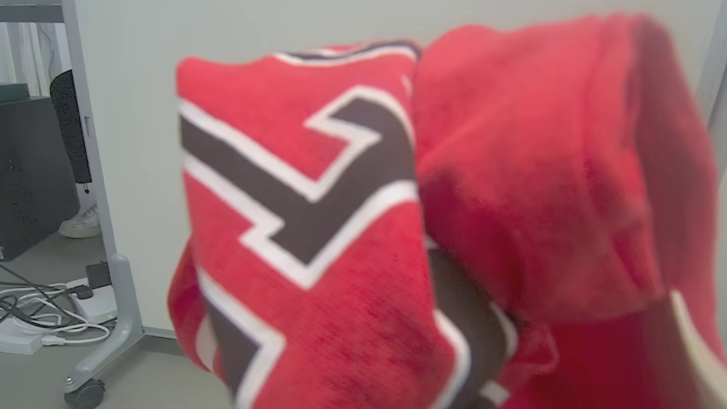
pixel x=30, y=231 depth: 55 in
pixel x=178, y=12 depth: 26 in
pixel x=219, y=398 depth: 31 in
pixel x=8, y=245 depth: 51 in
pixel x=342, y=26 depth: 25 in
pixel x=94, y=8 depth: 27 in
